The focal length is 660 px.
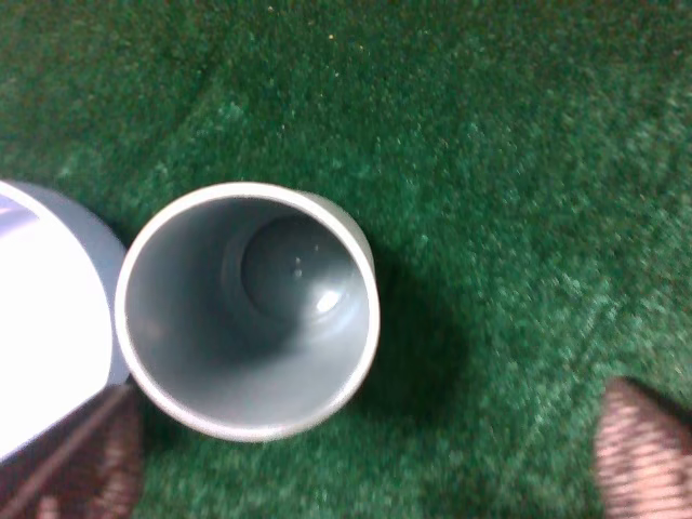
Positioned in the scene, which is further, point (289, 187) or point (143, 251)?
point (289, 187)

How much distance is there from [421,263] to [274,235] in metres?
0.063

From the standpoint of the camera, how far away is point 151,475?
29.5cm

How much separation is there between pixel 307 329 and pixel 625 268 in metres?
0.135

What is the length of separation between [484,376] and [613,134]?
114 mm

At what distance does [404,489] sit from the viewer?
293 mm

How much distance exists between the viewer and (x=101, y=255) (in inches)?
9.55

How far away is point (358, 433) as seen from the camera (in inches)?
11.44

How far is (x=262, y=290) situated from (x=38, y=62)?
0.131 m

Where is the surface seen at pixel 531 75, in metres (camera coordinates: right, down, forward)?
(0.074, -0.075, 0.268)

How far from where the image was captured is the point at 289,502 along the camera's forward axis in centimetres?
29.5

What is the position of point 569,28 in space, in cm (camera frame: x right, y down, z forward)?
(8.8, -9.2, 26.5)

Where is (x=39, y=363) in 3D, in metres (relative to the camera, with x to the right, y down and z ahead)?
(-0.133, 0.045, 0.286)

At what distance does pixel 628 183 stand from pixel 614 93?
0.037m

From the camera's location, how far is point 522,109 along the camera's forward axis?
0.885 feet

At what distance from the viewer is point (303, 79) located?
0.270 meters

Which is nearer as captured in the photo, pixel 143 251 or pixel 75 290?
pixel 143 251

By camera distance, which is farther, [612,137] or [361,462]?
[361,462]

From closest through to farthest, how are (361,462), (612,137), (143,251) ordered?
1. (143,251)
2. (612,137)
3. (361,462)

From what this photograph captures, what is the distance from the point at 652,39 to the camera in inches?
10.42

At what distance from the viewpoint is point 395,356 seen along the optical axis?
0.285 m

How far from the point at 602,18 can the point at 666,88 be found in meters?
0.038

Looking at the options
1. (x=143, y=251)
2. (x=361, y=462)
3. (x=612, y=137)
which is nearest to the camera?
(x=143, y=251)
